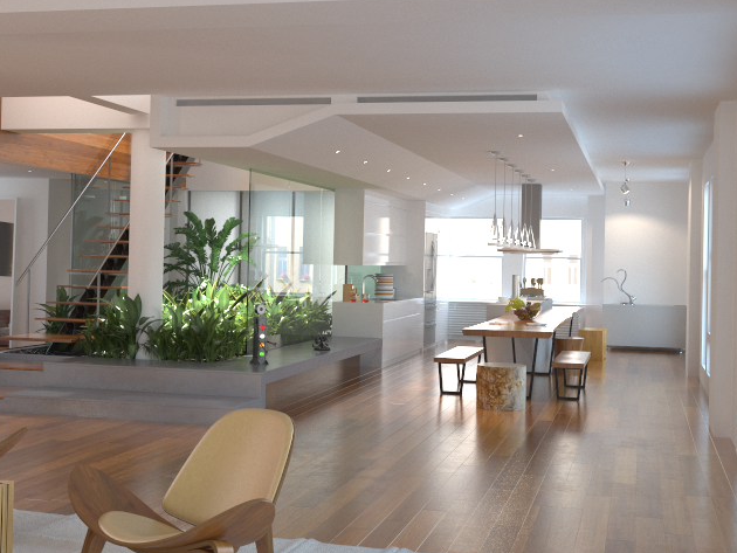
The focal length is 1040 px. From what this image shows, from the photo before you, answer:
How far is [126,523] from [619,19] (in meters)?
3.63

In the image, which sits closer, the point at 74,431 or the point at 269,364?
the point at 74,431

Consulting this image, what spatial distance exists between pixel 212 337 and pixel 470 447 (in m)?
3.25

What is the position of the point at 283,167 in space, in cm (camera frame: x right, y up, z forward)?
(-85, 109, 1039)

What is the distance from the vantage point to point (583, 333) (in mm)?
14634

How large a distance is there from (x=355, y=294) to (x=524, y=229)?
2.38 meters

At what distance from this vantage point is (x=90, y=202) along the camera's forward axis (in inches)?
483

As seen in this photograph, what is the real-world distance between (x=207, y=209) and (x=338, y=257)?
2297mm

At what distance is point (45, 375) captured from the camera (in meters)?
9.54

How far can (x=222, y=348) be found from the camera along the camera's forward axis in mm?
10221

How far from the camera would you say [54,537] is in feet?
16.3

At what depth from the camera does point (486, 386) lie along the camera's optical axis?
31.5 feet

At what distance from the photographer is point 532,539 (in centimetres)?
515

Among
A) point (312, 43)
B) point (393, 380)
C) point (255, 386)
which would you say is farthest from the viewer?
point (393, 380)

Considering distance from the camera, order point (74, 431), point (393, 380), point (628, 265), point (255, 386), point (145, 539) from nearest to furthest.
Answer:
point (145, 539) → point (74, 431) → point (255, 386) → point (393, 380) → point (628, 265)

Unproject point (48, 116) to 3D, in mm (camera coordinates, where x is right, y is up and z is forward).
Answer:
(-3122, 1567, 10199)

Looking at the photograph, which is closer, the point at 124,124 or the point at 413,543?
the point at 413,543

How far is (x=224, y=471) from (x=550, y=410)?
19.1ft

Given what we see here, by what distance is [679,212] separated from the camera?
16.6 metres

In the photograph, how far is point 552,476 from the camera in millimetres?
6670

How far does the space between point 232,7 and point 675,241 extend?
41.8ft

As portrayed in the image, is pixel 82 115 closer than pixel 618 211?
Yes

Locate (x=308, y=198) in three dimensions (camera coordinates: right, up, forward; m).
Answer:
(-0.71, 0.93, 12.33)
